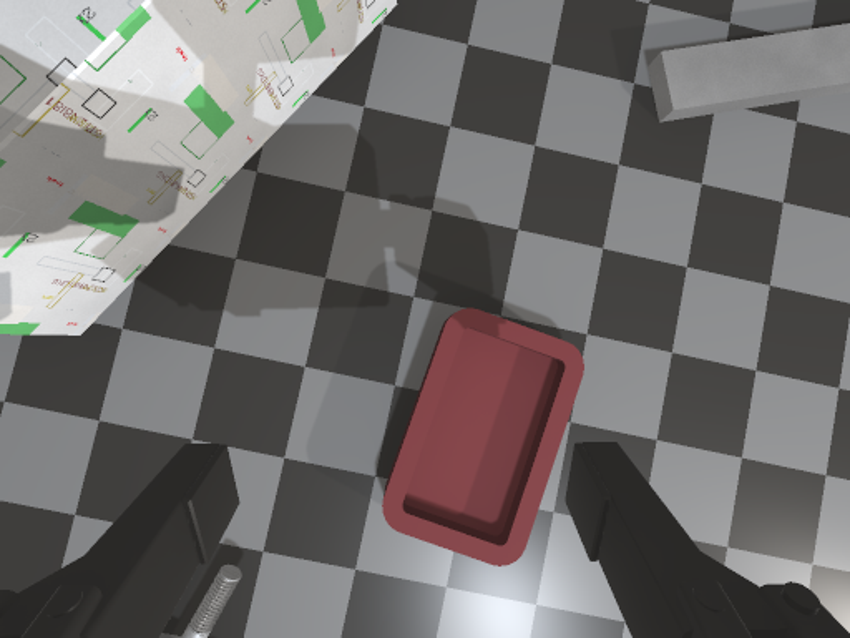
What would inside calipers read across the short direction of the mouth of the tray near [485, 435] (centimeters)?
Approx. 4.8 cm.
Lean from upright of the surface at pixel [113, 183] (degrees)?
Approx. 0°.
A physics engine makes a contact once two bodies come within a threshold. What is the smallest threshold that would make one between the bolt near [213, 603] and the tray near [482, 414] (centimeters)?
Approx. 6.9 cm.
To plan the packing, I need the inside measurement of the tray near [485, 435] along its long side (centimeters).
Approx. 8.4 cm.
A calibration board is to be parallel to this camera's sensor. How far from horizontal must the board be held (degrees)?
Approx. 4°.
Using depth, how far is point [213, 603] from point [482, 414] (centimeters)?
Approx. 13.9 cm.
